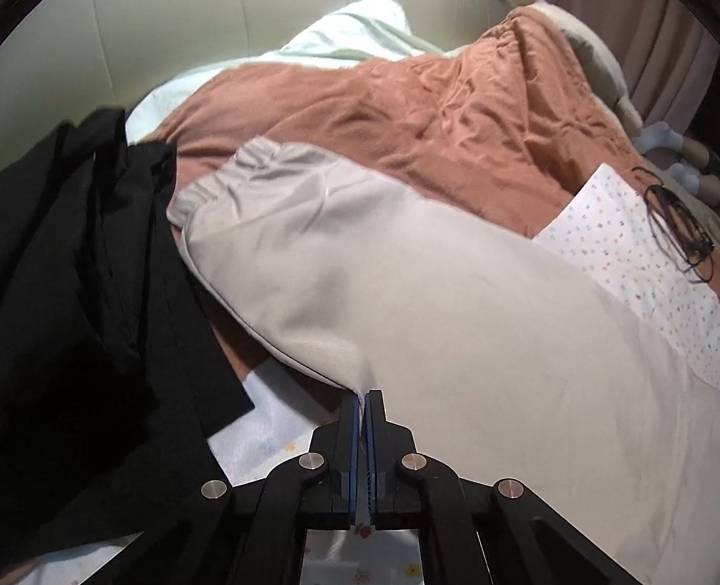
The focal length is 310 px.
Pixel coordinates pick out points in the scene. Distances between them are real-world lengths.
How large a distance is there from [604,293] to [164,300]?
0.340m

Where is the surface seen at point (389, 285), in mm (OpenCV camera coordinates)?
(18, -4, 191)

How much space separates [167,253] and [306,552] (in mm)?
183

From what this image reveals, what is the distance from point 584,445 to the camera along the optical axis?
14.0cm

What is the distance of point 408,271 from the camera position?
0.202m

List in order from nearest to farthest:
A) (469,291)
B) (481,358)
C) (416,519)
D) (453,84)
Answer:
(416,519) < (481,358) < (469,291) < (453,84)

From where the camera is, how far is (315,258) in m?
0.182

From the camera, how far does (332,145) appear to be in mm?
266

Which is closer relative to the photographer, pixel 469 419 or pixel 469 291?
pixel 469 419

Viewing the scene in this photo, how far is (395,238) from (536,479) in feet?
0.592

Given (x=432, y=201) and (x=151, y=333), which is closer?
(x=151, y=333)

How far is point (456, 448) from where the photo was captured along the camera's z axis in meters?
0.134

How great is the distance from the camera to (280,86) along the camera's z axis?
0.866ft

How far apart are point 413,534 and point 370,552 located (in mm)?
21

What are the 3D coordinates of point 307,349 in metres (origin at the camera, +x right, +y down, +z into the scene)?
(-0.023, 0.025, 0.136)

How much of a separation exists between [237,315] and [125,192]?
0.131 m

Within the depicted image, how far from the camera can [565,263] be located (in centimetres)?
24.2

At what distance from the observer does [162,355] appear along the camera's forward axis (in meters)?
0.122

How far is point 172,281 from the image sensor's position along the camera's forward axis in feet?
0.512

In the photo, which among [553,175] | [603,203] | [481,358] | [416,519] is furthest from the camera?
[553,175]

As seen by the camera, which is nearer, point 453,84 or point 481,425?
point 481,425

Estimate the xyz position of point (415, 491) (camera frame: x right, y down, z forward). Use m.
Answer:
(0.014, 0.048, 0.064)

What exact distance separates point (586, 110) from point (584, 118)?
0.033m
